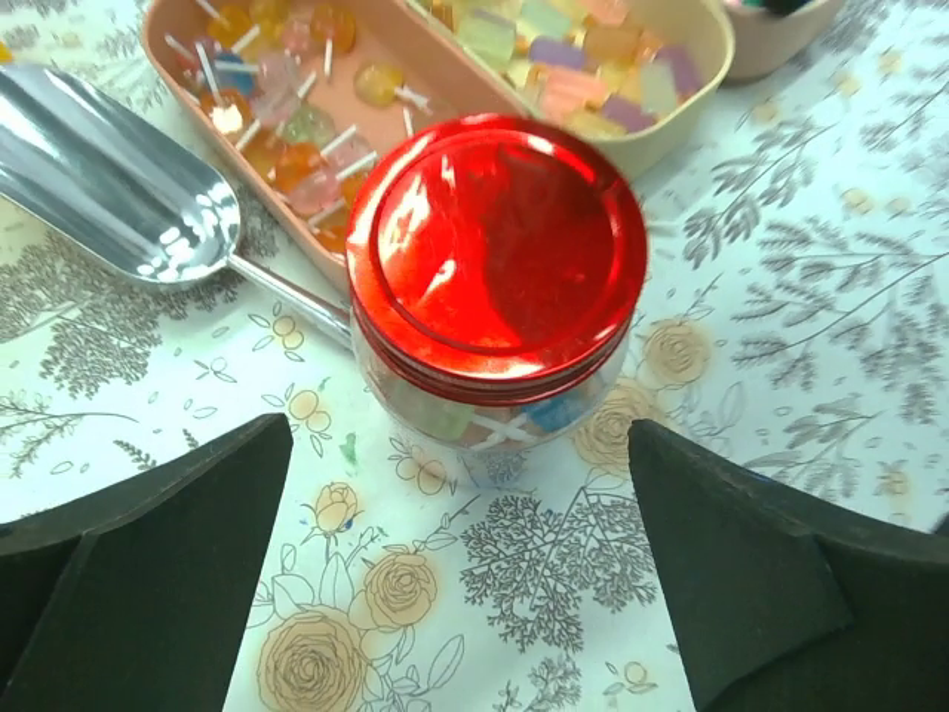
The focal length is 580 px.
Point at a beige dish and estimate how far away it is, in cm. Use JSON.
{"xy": [768, 40], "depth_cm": 26.2}
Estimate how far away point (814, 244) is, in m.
0.262
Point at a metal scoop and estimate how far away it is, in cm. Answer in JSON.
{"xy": [86, 166], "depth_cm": 22.9}
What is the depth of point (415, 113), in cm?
27.3
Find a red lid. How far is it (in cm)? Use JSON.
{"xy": [496, 245], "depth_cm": 11.7}
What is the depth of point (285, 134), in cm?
26.1
